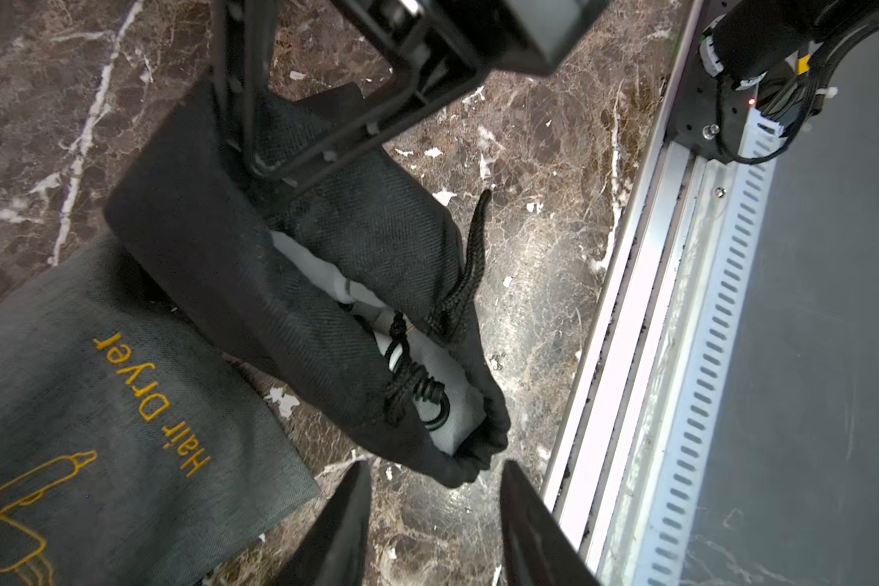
depth of the grey pouch located at x=134, y=466
(Unit: millimeters) Just the number. 171
Exercise: find the lateral displacement from the fingertips to the grey pouch located at x=134, y=466. (Unit: millimeters) Just the number. Use signs: + is right. -153
